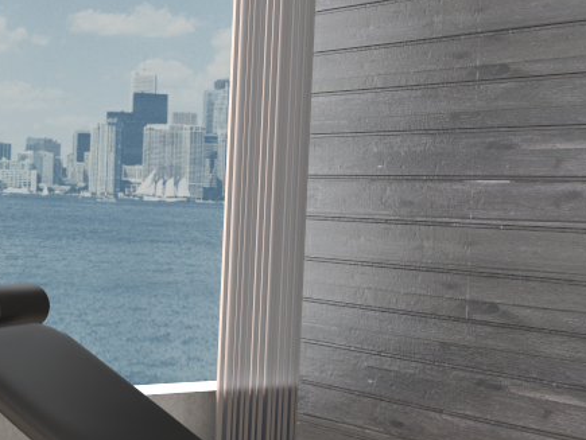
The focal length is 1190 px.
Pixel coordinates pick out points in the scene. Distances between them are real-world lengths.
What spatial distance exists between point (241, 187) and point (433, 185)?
1002mm

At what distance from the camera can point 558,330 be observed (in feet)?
9.93

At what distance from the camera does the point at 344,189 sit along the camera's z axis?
11.8 ft

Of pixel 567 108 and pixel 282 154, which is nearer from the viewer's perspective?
pixel 567 108

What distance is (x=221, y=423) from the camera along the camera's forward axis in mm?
4110

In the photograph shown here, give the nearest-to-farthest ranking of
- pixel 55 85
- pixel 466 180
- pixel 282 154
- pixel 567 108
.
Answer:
pixel 567 108 < pixel 466 180 < pixel 282 154 < pixel 55 85

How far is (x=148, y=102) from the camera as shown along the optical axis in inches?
1286

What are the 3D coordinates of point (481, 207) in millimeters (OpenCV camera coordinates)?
(488, -32, 3213)

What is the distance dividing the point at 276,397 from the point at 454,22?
5.32 ft

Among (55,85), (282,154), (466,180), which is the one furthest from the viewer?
(55,85)

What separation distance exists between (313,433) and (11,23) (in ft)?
97.9

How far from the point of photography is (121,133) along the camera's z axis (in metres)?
32.5

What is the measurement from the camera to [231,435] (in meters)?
4.17

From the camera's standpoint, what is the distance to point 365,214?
353cm

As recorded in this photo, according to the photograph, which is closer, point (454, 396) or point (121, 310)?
point (454, 396)

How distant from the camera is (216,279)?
3311cm

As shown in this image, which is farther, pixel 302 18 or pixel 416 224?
pixel 302 18

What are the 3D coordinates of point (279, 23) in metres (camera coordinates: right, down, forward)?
(-0.05, -0.69, 4.22)

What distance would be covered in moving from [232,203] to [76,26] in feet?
95.5

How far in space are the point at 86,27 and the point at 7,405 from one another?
31.5 m

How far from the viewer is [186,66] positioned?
108 ft

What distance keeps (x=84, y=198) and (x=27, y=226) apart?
1.73 meters

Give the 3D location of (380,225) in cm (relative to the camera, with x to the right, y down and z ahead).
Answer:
(25, 2, 348)
